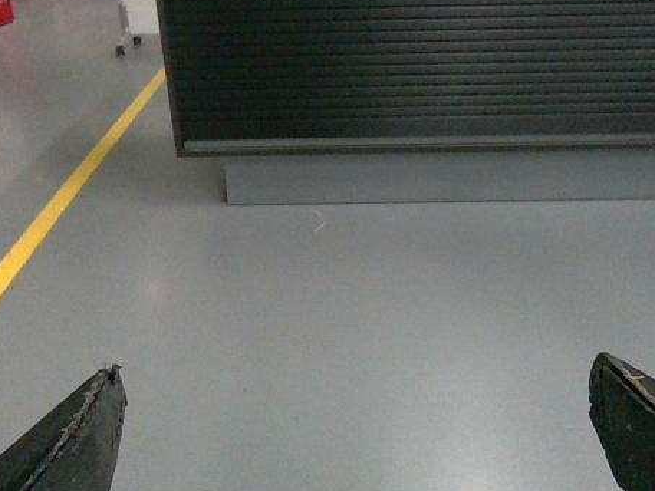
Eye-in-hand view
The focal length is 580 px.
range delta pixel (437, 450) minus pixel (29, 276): -14in
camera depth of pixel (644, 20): 44in
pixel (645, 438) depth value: 3in
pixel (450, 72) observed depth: 45in
